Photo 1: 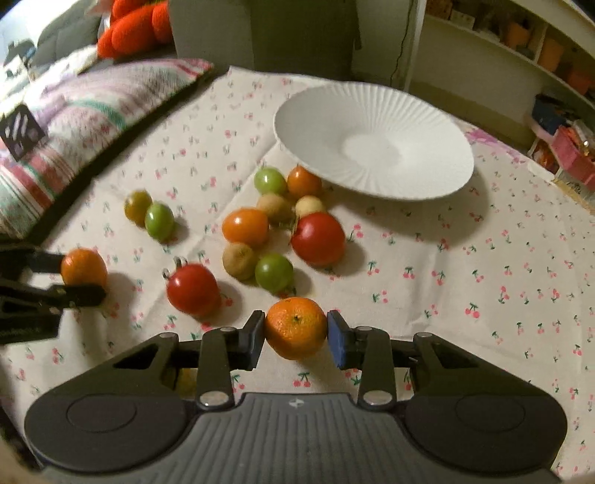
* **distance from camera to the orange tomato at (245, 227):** 208 millimeters
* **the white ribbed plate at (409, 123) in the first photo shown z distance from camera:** 291 millimeters
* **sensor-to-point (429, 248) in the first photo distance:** 226 millimeters
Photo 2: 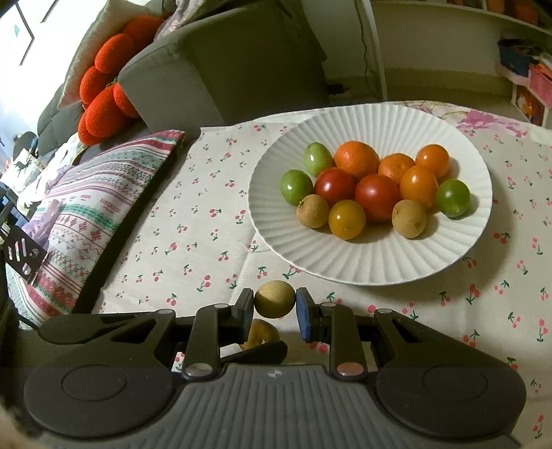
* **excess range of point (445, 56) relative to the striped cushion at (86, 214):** 437 millimeters
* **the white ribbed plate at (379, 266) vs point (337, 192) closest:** the white ribbed plate at (379, 266)
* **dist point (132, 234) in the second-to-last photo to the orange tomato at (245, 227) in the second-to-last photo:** 125 millimeters
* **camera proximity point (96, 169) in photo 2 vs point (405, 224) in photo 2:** point (405, 224) in photo 2
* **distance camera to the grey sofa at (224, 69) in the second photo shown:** 364 millimeters
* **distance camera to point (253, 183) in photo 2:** 230 millimeters
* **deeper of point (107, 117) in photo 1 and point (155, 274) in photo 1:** point (107, 117) in photo 1
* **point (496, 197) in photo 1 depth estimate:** 267 millimeters
